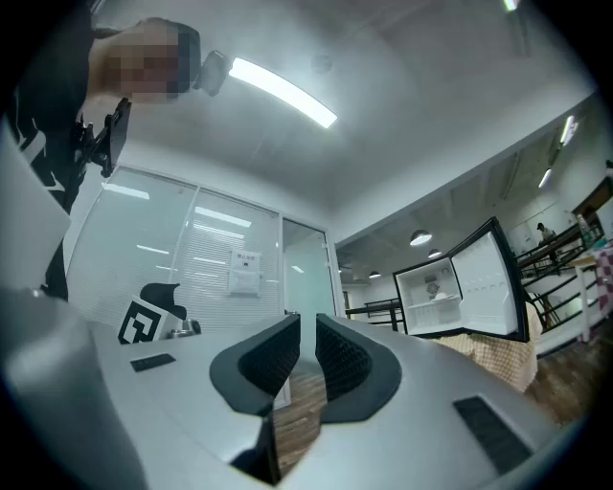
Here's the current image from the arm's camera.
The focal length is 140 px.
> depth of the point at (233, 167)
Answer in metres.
1.811 metres
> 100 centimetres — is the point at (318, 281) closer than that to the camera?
No
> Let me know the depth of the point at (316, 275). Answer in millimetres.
2080 millimetres
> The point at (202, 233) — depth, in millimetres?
1251 millimetres
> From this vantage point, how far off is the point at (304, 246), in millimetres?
2132 millimetres
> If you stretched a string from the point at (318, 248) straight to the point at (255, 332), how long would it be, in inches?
88.5 inches
